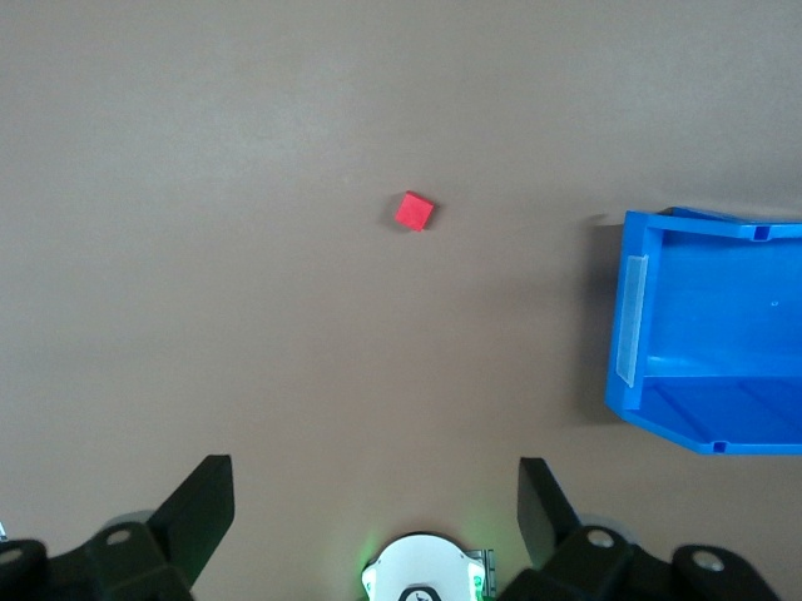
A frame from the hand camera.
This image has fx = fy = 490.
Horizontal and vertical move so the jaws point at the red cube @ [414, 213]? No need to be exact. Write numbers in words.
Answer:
Right: twenty millimetres; up: one hundred thirty-four millimetres.
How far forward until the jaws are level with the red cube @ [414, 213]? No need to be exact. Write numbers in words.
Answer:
Four hundred eleven millimetres.
